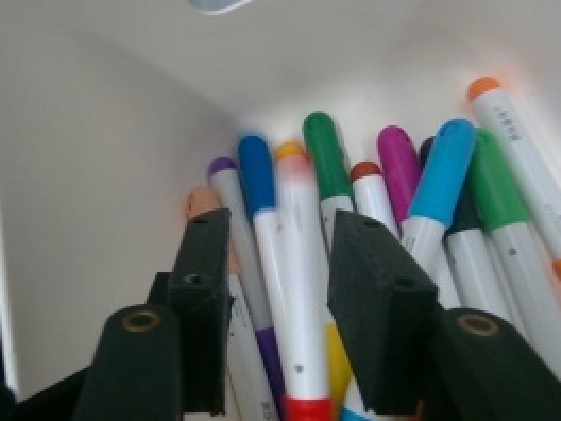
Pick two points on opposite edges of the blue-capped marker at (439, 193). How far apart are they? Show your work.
Actual size ≈ 1.5 cm
Endpoints: (419, 186), (454, 199)
Size in the image = √((454 − 419)² + (199 − 186)²) = 37 px
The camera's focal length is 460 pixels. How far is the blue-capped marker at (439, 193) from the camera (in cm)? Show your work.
Depth = focal length × actual size ÷ size in the image = 460 × 1.5 ÷ 37 = 18.6 cm
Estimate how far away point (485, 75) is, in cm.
20.8
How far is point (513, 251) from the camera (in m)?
0.182
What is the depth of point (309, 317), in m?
0.186
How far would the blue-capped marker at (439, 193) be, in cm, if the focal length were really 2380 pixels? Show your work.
Depth = focal length × actual size ÷ size in the image = 2380 × 1.5 ÷ 37 = 96.5 cm
